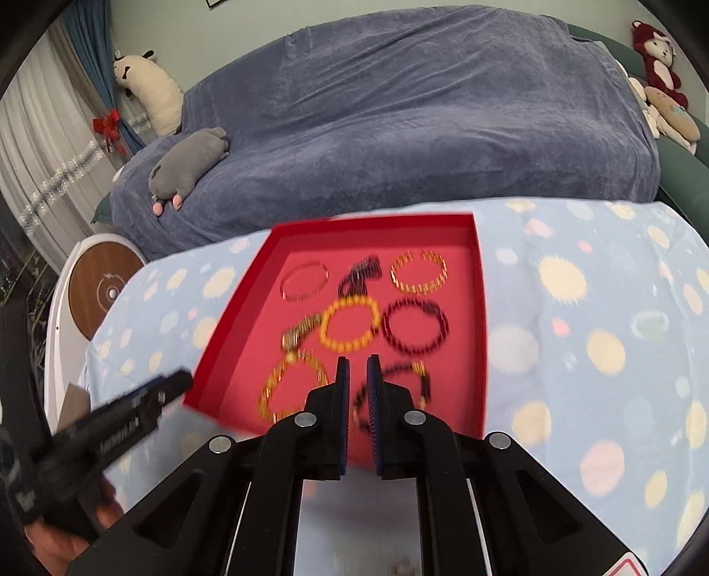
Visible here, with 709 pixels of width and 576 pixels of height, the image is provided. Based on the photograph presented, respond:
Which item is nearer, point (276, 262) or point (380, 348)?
point (380, 348)

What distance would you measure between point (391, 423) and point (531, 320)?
8.04 inches

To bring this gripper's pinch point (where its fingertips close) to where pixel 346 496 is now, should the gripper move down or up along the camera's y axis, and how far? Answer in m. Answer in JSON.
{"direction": "down", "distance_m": 0.113}

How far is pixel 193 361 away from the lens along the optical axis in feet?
0.97

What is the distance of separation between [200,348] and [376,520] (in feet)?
0.92

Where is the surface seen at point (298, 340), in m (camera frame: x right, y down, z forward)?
(-0.057, 0.042, 0.269)

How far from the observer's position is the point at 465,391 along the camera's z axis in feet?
0.64

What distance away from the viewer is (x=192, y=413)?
0.25m

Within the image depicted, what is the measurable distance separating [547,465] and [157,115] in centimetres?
210.2

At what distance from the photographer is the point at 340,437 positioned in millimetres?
75

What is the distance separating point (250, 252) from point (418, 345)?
0.994 feet

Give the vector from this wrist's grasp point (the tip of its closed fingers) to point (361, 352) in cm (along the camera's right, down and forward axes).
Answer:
(0.5, 1.2, 11.7)

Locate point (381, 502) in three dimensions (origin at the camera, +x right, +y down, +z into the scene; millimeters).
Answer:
(19, 148, 159)

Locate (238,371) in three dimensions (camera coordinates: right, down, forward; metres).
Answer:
(-0.124, 0.077, 0.266)

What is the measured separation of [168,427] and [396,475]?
0.30m

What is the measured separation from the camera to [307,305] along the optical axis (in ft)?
0.98

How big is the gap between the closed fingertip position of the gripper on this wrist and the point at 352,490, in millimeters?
115

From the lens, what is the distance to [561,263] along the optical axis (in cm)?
24.2

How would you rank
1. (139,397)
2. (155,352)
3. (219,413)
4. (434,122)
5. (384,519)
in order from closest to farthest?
(139,397) → (384,519) → (219,413) → (155,352) → (434,122)

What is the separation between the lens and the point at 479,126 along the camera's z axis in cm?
63.0

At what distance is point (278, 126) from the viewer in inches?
39.30

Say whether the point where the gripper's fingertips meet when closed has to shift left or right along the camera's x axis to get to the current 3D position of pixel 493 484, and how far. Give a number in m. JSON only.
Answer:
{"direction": "right", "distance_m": 0.035}

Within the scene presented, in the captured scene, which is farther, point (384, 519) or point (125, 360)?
point (125, 360)

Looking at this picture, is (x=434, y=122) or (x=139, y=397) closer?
(x=139, y=397)

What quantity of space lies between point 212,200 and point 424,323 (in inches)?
35.54

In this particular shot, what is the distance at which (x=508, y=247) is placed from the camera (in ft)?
0.91

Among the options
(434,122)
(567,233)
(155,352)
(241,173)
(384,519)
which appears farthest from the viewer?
(241,173)
